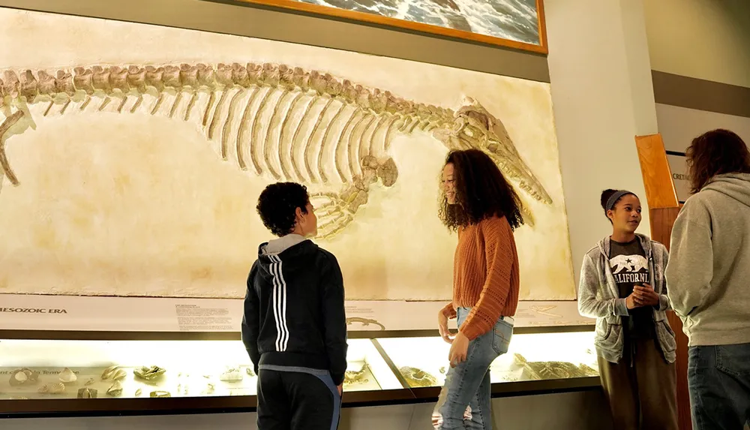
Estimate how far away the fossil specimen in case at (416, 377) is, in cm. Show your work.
Opposite edges: (399, 368), (438, 383)
Actual size ≈ 26.0 cm
Size in the image = √((438 − 399)² + (383 − 368)²) = 42 px
Focal length ≈ 550 px
Depth = focal length × actual size ÷ size in the image = 550 × 26.0 ÷ 42 = 340.5 cm
